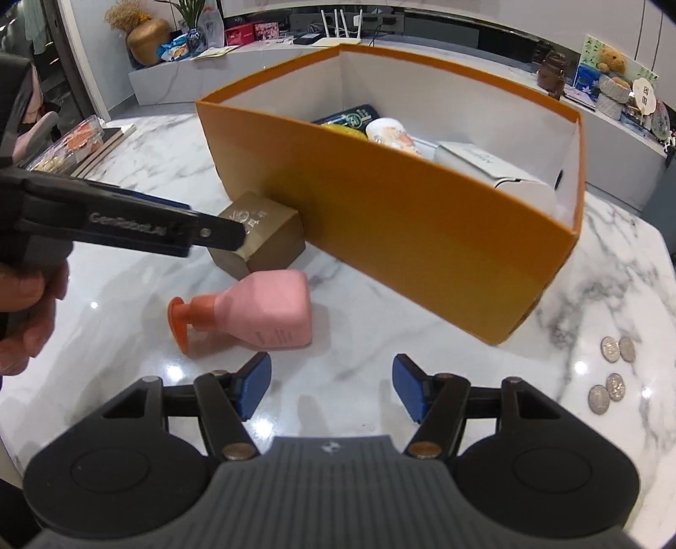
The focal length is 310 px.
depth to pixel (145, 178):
36.6 cm
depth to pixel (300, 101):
31.7 cm
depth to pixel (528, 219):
12.1 cm
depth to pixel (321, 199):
21.0 cm
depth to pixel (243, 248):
21.3 cm
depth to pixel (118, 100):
169.6 cm
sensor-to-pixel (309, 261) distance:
25.6 cm
